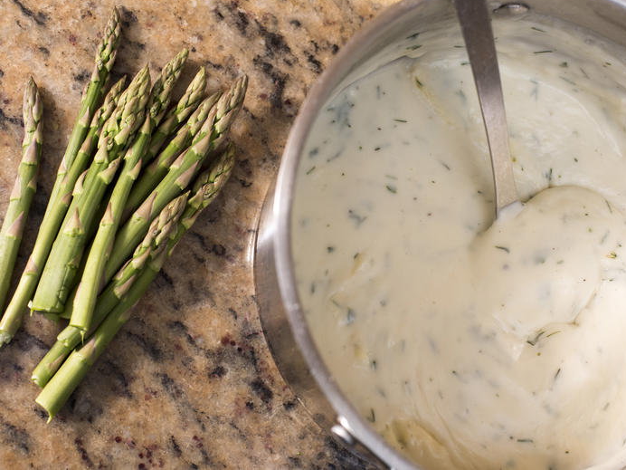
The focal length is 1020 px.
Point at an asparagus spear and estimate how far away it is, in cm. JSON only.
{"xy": [120, 196], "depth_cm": 46.8}
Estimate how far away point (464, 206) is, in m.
0.485
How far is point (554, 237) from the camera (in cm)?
48.5
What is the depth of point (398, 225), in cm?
47.0
